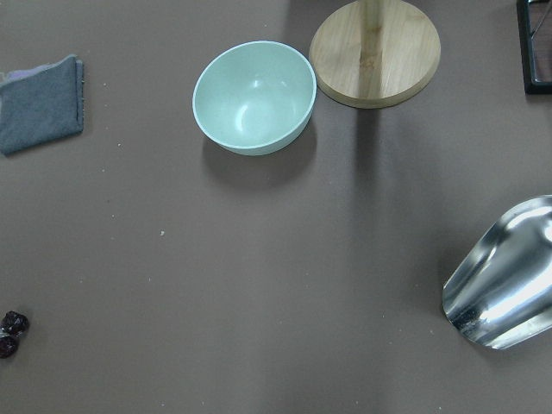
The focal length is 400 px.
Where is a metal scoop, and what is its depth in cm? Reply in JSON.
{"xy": [497, 295], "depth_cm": 34.3}
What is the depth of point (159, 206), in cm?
46.1
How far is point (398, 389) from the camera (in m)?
0.353
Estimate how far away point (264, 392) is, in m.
0.374
